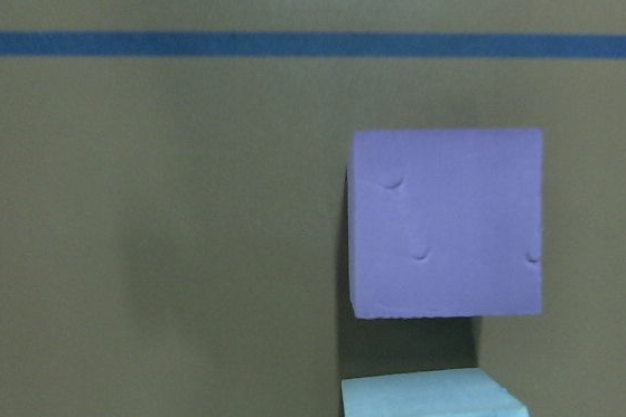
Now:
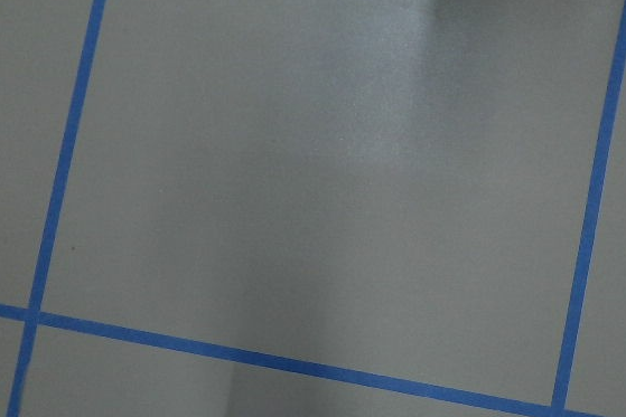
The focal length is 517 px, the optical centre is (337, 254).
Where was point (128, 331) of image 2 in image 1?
[132, 44]
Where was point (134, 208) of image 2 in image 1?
out of view
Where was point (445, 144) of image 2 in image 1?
out of view
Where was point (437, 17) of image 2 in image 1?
out of view
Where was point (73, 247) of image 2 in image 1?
out of view
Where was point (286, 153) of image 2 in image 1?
out of view
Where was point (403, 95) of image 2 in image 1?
out of view
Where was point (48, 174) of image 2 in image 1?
out of view
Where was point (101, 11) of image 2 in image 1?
out of view
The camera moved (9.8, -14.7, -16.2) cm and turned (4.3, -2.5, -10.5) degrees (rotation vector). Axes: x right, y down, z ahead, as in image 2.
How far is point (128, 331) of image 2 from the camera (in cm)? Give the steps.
Match in image 1: (132, 44)
Lens distortion: small
With the camera's turn undone = (132, 44) rotated by (-4.3, 2.5, 10.5) degrees = (199, 60)
Shift in y = 60 − 331 = -271 px
Pixels from centre = 60 − 254 = -194 px
Depth = (focal length × move down − pixels from centre × move ahead) ÷ shift = (517 × (-14.7) − (-194) × (-16.2)) ÷ (-271) = (-7599.9 − 3142.8) ÷ (-271) = -10742.7 ÷ (-271) = 39.6 cm
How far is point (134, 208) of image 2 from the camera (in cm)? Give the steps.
Match in image 1: out of view, so can't triangulate
Depth ≈ 39.8 cm
